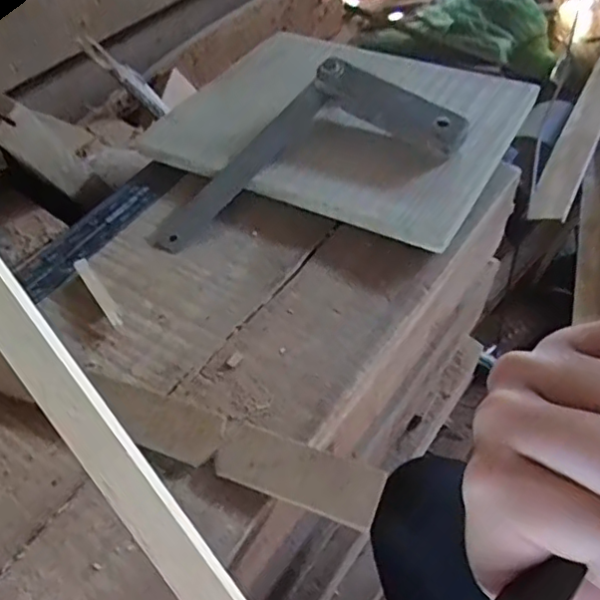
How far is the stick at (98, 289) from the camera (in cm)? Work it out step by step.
Opposite edges: (77, 260), (121, 326)
True size ≈ 6.3 cm
Apparent size = √((121 − 77)² + (326 − 260)²) = 79 px
Focal length ≈ 610 px
Distance from the camera = focal length × true size / apparent size = 610 × 6.3 / 79 = 48.6 cm
